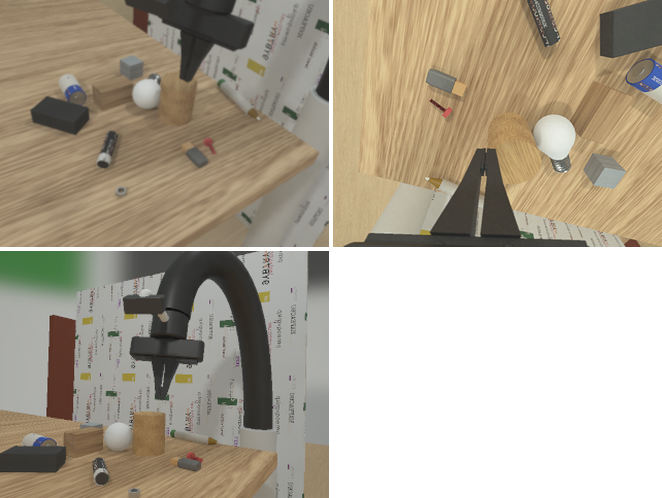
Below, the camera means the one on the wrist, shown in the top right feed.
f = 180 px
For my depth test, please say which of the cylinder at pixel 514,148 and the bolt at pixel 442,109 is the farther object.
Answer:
the bolt
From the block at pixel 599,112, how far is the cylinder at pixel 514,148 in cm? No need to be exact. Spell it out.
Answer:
eleven centimetres
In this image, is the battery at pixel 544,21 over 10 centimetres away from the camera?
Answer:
yes
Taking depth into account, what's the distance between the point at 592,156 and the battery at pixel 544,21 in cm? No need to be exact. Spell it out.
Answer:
twenty-one centimetres
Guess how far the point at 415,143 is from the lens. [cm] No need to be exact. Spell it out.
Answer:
twenty-seven centimetres
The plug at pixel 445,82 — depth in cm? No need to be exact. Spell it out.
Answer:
twenty-one centimetres
